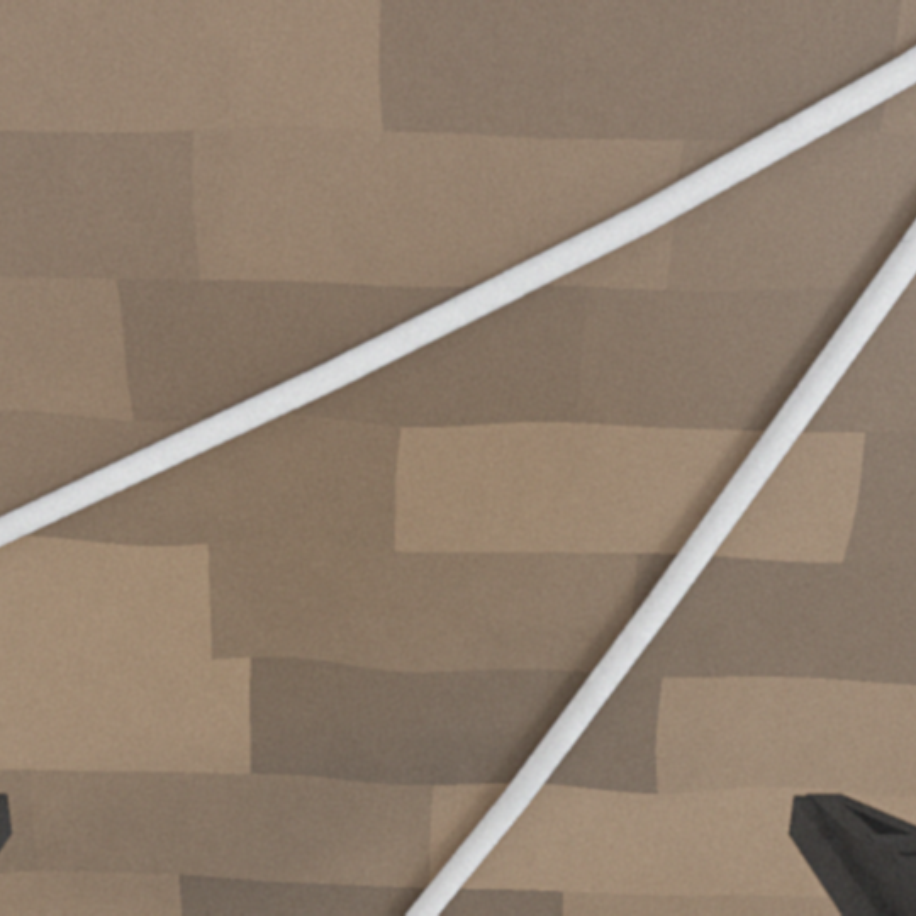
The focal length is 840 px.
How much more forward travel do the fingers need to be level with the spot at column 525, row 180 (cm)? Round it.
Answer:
Looks like 3 cm.
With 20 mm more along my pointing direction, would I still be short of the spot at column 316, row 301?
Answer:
yes
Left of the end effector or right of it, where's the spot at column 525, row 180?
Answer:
Right.
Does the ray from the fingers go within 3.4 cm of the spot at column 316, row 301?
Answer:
no
